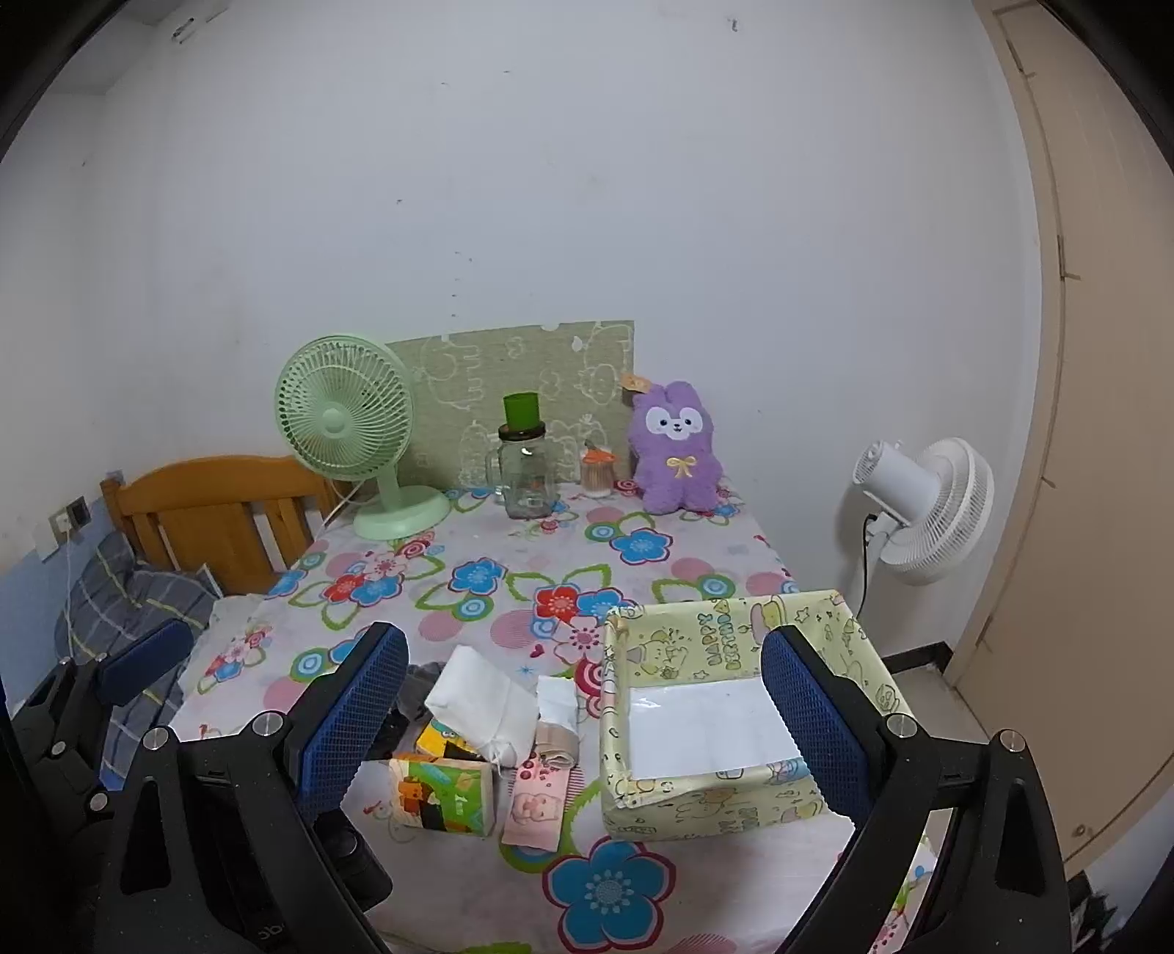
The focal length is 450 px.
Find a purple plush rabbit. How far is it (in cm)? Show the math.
Location: (670, 435)
Edges: (636, 454), (711, 444)
Size in the image = √((711 − 636)² + (454 − 444)²) = 76 px
Actual size ≈ 11.9 cm
Depth = focal length × actual size / size in the image = 450 × 11.9 / 76 = 70.5 cm
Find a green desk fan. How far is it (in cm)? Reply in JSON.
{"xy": [344, 395], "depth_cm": 52.1}
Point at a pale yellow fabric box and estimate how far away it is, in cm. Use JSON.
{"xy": [666, 643], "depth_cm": 34.1}
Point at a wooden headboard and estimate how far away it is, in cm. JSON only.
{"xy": [202, 501], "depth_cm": 78.9}
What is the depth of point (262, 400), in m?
0.733
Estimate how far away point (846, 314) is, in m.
0.685
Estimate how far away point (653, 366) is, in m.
0.738
